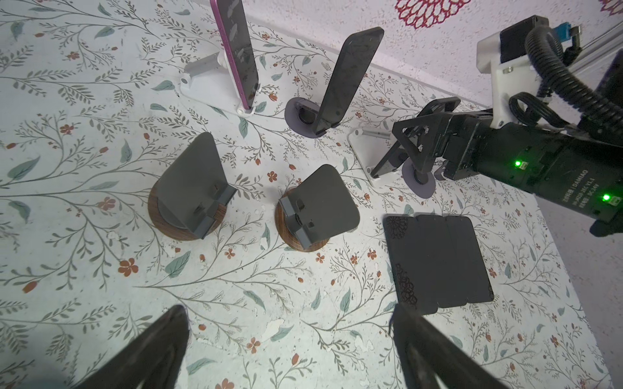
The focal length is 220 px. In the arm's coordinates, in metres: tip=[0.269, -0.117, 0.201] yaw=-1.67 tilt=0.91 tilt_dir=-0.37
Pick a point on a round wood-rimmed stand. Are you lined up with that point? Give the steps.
Round wood-rimmed stand: at (286, 235)
Where the gripper would land if lowered vertically: (239, 302)
Gap right in the image ~ 0.058 m
Gap up in the image ~ 0.078 m
Image right, in the arm's axes = (cos(yaw), sin(yaw)) = (cos(-1.67), sin(-1.67)) = (-0.099, -0.995)
Image up, in the arm's axes = (-sin(yaw), cos(yaw)) = (0.995, -0.099)
Move = gap right * image right + gap up * image up = 0.058 * (-0.099, -0.995) + 0.078 * (0.995, -0.099) = (0.072, -0.065) m
New position = tip + move = (0.269, -0.117) + (0.072, -0.065) = (0.341, -0.182) m
Length of the move = sqrt(0.072**2 + (-0.065)**2) = 0.097 m
Lined up (within 0.02 m)? 0.097 >= 0.02, so no
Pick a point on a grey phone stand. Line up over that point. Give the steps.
Grey phone stand: at (191, 193)
Where the gripper would land if lowered vertically: (239, 302)
Gap right in the image ~ -0.061 m
Gap up in the image ~ 0.091 m
Image right, in the arm's axes = (cos(yaw), sin(yaw)) = (cos(-1.67), sin(-1.67)) = (-0.099, -0.995)
Image up, in the arm's axes = (-sin(yaw), cos(yaw)) = (0.995, -0.099)
Move = gap right * image right + gap up * image up = -0.061 * (-0.099, -0.995) + 0.091 * (0.995, -0.099) = (0.097, 0.052) m
New position = tip + move = (0.269, -0.117) + (0.097, 0.052) = (0.366, -0.065) m
Length of the move = sqrt(0.097**2 + 0.052**2) = 0.110 m
Already lined up (within 0.02 m)? 0.110 >= 0.02, so no
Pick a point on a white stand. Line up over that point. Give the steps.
White stand: at (206, 80)
Where the gripper would land if lowered vertically: (239, 302)
Gap right in the image ~ -0.076 m
Gap up in the image ~ 0.296 m
Image right, in the arm's axes = (cos(yaw), sin(yaw)) = (cos(-1.67), sin(-1.67)) = (-0.099, -0.995)
Image up, in the arm's axes = (-sin(yaw), cos(yaw)) = (0.995, -0.099)
Move = gap right * image right + gap up * image up = -0.076 * (-0.099, -0.995) + 0.296 * (0.995, -0.099) = (0.302, 0.046) m
New position = tip + move = (0.269, -0.117) + (0.302, 0.046) = (0.571, -0.071) m
Length of the move = sqrt(0.302**2 + 0.046**2) = 0.305 m
Already lined up (within 0.02 m)? 0.305 >= 0.02, so no
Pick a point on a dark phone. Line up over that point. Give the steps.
Dark phone: at (360, 46)
Where the gripper would land if lowered vertically: (239, 302)
Gap right in the image ~ 0.102 m
Gap up in the image ~ 0.259 m
Image right, in the arm's axes = (cos(yaw), sin(yaw)) = (cos(-1.67), sin(-1.67)) = (-0.099, -0.995)
Image up, in the arm's axes = (-sin(yaw), cos(yaw)) = (0.995, -0.099)
Move = gap right * image right + gap up * image up = 0.102 * (-0.099, -0.995) + 0.259 * (0.995, -0.099) = (0.248, -0.127) m
New position = tip + move = (0.269, -0.117) + (0.248, -0.127) = (0.517, -0.244) m
Length of the move = sqrt(0.248**2 + (-0.127)**2) = 0.279 m
Already lined up (within 0.02 m)? 0.279 >= 0.02, so no
